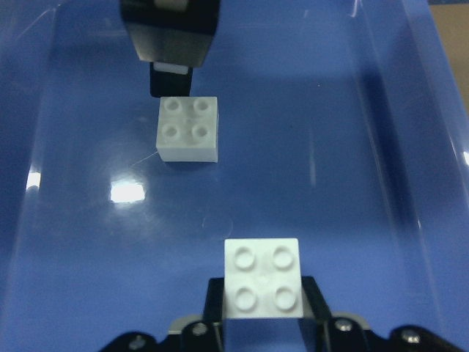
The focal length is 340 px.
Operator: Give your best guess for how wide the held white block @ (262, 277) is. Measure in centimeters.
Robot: 3.1 centimeters
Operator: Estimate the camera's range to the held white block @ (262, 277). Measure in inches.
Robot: 5.5 inches
